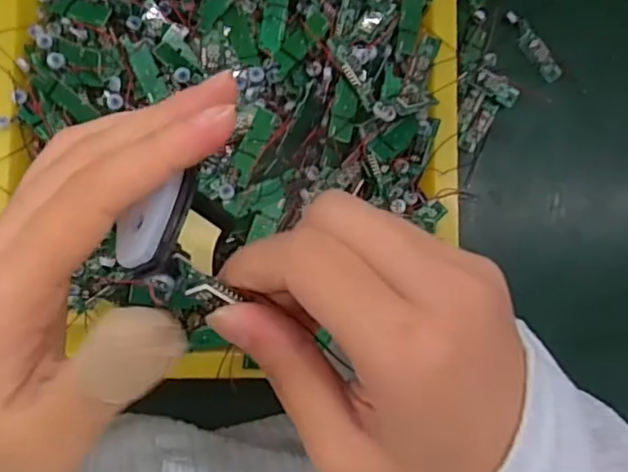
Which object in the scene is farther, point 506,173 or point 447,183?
point 506,173

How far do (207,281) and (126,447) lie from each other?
0.161 metres

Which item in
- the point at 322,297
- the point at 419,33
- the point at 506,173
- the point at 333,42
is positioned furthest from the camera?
the point at 506,173

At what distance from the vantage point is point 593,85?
397 millimetres

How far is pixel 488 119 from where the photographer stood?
0.390m

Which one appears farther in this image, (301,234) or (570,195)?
(570,195)

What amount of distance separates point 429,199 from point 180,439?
7.24 inches

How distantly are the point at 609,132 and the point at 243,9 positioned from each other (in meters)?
0.248

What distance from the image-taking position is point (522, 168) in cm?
39.5

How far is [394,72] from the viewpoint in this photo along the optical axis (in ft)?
1.144

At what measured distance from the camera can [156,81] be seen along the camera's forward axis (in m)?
0.326

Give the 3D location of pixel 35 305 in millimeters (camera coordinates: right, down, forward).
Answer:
(-70, 17, 151)

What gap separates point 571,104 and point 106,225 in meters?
0.339

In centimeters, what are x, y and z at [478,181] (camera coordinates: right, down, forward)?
(10.3, -3.5, 39.2)

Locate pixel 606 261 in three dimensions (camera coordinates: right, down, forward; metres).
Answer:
(0.189, 0.016, 0.414)

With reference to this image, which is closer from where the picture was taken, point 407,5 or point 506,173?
point 407,5

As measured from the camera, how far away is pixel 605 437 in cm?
24.2

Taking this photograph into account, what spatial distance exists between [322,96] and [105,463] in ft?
0.678

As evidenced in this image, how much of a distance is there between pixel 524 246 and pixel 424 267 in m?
0.266

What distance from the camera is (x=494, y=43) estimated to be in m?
0.395

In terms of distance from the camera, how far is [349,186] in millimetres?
330

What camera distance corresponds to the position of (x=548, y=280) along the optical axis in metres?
0.407

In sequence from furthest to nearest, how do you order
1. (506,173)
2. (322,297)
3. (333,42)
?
(506,173) > (333,42) > (322,297)
